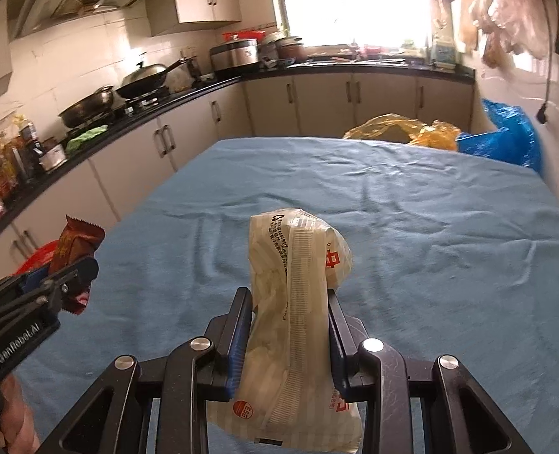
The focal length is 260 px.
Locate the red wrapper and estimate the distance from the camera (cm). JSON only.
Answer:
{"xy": [75, 245], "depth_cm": 14.7}

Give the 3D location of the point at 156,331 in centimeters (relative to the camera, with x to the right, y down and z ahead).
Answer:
(-11.1, 9.4, 20.0)

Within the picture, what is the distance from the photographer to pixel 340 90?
1318mm

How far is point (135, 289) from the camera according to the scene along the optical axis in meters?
0.242

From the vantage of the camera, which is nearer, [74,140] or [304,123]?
[74,140]

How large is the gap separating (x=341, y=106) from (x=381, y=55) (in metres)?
0.600

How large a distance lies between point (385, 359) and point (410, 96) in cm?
149.4

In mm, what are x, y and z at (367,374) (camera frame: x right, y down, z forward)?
(28, 46, 68)

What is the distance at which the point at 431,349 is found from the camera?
6.01 inches

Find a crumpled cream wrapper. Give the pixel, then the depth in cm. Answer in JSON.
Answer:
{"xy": [297, 316], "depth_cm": 9.6}

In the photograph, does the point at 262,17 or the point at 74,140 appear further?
the point at 262,17

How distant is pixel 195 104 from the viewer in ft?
3.957

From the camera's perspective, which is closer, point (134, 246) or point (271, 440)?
point (271, 440)

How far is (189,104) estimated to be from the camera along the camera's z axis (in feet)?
3.833

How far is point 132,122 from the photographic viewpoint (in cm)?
89.5

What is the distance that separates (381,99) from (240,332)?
1.499 meters

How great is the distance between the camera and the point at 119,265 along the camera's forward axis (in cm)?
27.6

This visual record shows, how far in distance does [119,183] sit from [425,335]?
1.108 metres

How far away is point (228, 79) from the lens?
4.618 ft
